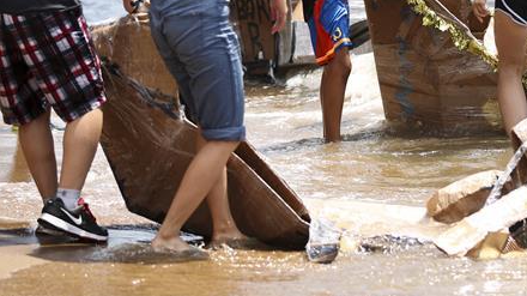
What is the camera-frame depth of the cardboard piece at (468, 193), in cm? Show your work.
Edges: (426, 211), (501, 172)
True span across the line of sight ≈ 35.6 cm
Span in pixels = √((501 - 426)² + (211 - 172)²) = 85 px
Focal length ≈ 2820 px
Depth = focal length × true span / span in pixels = 2820 × 35.6 / 85 = 1181.1 cm
